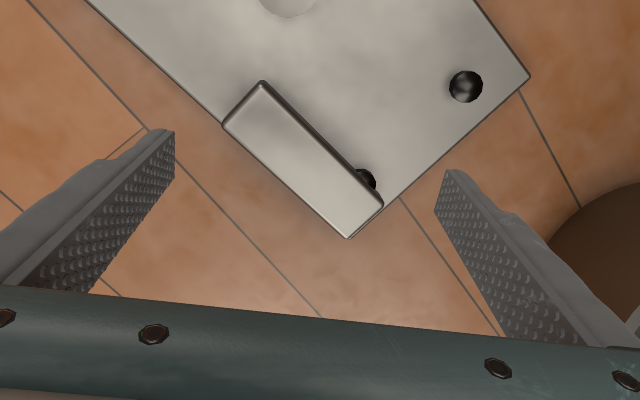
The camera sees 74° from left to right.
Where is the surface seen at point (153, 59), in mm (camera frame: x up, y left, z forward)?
(112, 133, 341)

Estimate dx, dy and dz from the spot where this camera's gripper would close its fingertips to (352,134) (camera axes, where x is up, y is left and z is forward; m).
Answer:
(0.045, -0.033, 0.168)

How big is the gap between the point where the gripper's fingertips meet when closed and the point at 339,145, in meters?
0.176

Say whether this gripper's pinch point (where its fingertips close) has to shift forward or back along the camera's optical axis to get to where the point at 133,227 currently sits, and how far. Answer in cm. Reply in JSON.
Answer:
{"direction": "back", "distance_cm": 5.1}

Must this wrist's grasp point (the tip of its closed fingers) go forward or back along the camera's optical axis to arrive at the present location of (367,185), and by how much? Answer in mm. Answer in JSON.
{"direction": "forward", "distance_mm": 161}

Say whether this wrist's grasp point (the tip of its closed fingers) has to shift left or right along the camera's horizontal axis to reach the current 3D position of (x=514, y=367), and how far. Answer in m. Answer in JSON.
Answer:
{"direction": "right", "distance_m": 0.039}

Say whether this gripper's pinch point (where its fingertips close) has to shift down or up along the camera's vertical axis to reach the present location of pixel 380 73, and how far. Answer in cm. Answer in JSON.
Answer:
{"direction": "up", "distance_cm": 9.3}

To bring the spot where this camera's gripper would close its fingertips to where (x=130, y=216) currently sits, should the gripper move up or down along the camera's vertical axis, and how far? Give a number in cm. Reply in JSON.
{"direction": "down", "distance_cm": 1.9}

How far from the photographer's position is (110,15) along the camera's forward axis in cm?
32.7

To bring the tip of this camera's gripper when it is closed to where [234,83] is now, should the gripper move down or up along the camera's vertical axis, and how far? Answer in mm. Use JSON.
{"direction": "up", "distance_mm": 83}

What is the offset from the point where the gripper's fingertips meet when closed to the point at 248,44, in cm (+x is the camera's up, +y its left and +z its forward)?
(11.1, 5.3, 13.5)

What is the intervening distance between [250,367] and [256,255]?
36.1 cm

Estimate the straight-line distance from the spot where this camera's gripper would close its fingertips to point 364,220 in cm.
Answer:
17.8

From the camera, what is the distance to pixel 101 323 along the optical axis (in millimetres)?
70

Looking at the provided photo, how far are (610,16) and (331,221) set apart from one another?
294mm

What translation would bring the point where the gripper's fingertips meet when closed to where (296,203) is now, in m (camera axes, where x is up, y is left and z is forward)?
(-0.016, 0.018, 0.197)

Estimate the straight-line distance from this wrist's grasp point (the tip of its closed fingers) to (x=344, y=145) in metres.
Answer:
0.177

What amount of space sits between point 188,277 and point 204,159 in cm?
12.4

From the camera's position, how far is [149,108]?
14.28 inches

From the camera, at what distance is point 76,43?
13.39 inches
